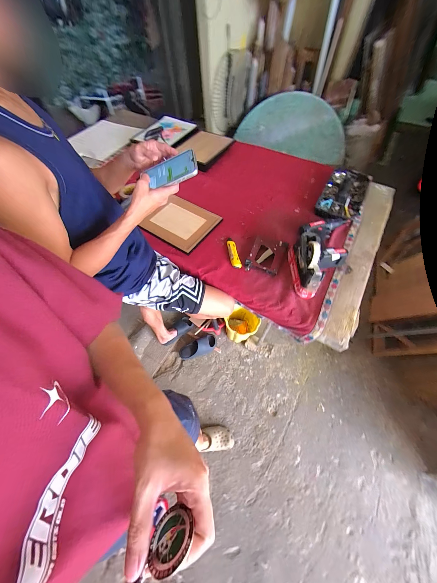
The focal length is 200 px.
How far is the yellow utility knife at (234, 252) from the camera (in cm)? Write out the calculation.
Opposite edges: (228, 238), (238, 269)
True size across the line of sight ≈ 12.0 cm
Size in the image = sqrt((238 - 228)^2 + (269 - 238)^2) = 33 px
Distance from the camera = focal length * true size / size in the image = 200 * 12.0 / 33 = 72.7 cm
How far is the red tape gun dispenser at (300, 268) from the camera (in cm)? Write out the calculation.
Opposite edges: (301, 234), (310, 299)
True size across the line of sight ≈ 22.4 cm
Size in the image = sqrt((310 - 301)^2 + (299 - 234)^2) = 66 px
Distance from the camera = focal length * true size / size in the image = 200 * 22.4 / 66 = 67.9 cm
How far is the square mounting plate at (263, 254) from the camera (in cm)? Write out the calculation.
Opposite edges: (249, 252), (283, 259)
True size across the line of sight ≈ 13.0 cm
Size in the image = sqrt((283 - 249)^2 + (259 - 252)^2) = 35 px
Distance from the camera = focal length * true size / size in the image = 200 * 13.0 / 35 = 74.3 cm
